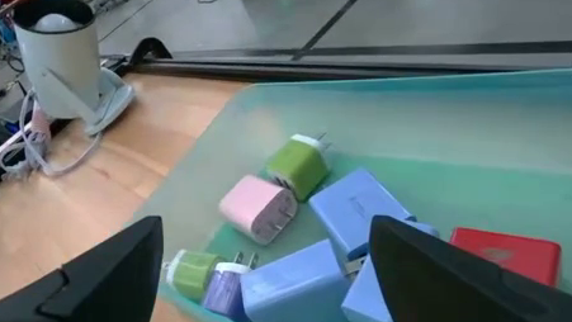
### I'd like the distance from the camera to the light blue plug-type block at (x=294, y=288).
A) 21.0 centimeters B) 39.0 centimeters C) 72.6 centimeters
A)

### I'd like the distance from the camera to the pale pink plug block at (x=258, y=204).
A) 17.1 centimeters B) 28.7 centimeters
B)

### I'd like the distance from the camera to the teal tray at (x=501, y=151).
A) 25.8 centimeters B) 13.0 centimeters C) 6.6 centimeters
A)

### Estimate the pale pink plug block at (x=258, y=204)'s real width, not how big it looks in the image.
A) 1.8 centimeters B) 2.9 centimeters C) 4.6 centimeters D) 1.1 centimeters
C)

